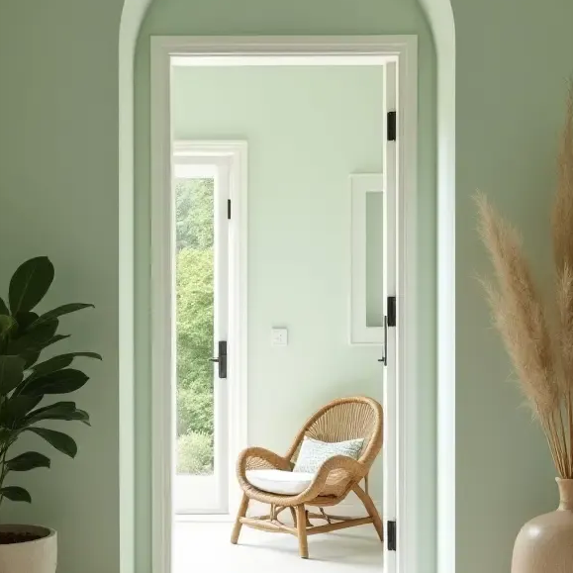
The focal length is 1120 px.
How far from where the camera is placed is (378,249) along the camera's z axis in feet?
20.1

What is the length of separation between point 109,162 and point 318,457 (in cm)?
238

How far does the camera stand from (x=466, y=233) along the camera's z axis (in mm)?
3740

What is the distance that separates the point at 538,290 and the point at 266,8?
4.64 ft

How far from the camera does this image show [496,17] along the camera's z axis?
374cm

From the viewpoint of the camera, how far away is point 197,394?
622 centimetres

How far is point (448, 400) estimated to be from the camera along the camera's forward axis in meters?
3.83

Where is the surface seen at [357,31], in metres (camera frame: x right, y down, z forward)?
(0.26, -0.93, 4.08)

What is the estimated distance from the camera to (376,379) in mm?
6108

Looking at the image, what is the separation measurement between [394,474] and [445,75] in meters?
1.48

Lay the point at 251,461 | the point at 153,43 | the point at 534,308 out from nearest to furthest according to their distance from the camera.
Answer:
1. the point at 534,308
2. the point at 153,43
3. the point at 251,461

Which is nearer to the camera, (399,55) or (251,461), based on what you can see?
(399,55)

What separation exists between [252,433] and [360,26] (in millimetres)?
2692

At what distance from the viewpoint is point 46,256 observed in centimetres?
366

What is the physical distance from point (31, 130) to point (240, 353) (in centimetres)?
259

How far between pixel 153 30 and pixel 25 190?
804mm

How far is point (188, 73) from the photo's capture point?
6143 mm

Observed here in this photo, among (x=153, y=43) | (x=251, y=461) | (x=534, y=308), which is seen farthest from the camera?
(x=251, y=461)

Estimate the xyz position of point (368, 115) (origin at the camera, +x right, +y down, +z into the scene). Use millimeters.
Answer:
(451, -940, 6157)

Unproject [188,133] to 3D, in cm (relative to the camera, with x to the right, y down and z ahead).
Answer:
(-54, -84, 612)

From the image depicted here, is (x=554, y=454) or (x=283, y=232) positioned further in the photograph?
(x=283, y=232)

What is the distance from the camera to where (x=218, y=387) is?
6163mm

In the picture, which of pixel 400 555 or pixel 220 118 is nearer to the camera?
pixel 400 555
